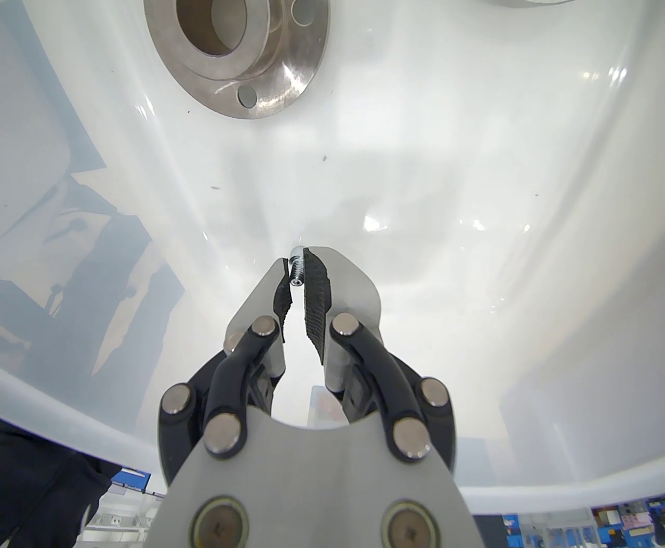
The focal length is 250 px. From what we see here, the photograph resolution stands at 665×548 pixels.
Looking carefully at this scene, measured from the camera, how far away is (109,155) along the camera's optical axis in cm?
11.2

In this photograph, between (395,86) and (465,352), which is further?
(465,352)

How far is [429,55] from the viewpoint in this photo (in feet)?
0.248

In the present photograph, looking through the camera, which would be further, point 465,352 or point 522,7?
point 465,352

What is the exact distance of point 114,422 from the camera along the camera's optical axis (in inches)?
3.42

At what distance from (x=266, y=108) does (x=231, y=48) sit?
0.062 feet

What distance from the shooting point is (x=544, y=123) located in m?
0.083

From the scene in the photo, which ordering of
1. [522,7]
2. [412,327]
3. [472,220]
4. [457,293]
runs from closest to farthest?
[522,7]
[472,220]
[457,293]
[412,327]

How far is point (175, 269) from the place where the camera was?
154 millimetres

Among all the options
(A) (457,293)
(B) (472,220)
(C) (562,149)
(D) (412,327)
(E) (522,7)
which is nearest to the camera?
(E) (522,7)

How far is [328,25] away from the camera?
2.78 inches

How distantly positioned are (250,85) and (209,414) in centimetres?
9.5

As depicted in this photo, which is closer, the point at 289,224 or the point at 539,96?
the point at 539,96

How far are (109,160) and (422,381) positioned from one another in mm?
158

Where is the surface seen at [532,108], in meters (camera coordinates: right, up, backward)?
(0.075, 0.054, -0.080)

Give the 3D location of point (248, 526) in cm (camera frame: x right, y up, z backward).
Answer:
(-1.3, -4.9, -4.3)

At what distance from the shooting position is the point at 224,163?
0.109 metres

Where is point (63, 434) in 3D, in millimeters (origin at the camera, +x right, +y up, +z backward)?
(-78, -52, -69)

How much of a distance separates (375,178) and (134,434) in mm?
142

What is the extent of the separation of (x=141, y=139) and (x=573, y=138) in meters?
0.174

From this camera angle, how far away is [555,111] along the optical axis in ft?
0.262

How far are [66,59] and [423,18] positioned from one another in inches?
5.06

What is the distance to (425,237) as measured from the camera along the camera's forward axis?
124 mm
